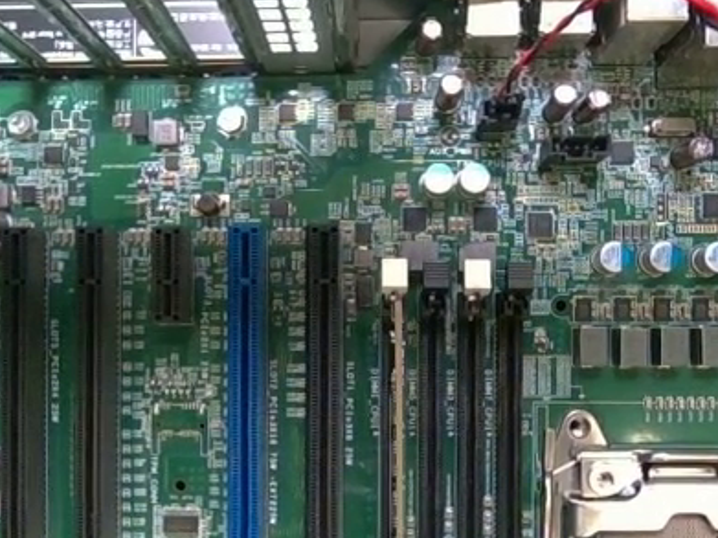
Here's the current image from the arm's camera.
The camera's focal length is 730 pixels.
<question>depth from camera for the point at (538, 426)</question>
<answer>7.6 in</answer>
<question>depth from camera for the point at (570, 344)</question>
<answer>7.7 in</answer>
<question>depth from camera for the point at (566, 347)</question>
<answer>7.7 in</answer>
